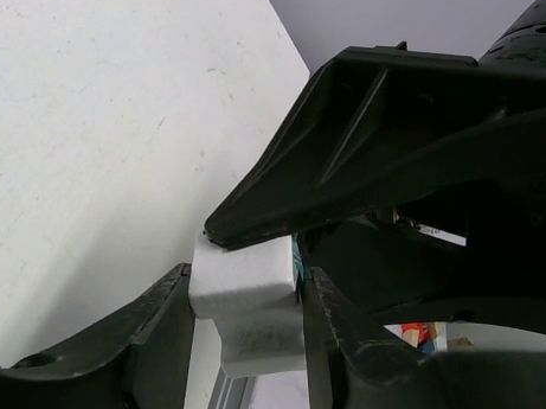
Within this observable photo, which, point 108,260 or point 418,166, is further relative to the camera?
point 108,260

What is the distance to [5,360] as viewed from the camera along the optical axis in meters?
0.237

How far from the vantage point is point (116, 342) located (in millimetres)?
83

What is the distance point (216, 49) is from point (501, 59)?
14.55 inches

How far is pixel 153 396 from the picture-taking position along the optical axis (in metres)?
0.091

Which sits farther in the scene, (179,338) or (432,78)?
(432,78)

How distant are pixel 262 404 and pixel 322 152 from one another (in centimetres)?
31.5

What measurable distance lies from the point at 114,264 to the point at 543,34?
10.70 inches

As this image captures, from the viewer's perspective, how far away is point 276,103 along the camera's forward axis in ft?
1.939

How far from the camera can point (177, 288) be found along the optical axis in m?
0.118

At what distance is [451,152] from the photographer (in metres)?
0.128

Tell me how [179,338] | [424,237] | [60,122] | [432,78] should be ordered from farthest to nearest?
[60,122] > [424,237] > [432,78] > [179,338]

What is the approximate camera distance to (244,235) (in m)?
0.136

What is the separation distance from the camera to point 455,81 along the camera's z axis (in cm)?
13.9

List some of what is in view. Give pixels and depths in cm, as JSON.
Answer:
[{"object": "white block", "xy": [242, 270], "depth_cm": 13.3}]

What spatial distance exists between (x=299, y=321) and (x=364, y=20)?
66.2cm

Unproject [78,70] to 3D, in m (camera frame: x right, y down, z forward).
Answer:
(-0.139, -0.095, 0.332)

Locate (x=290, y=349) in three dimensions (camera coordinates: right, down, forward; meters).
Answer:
(0.006, 0.046, 0.145)
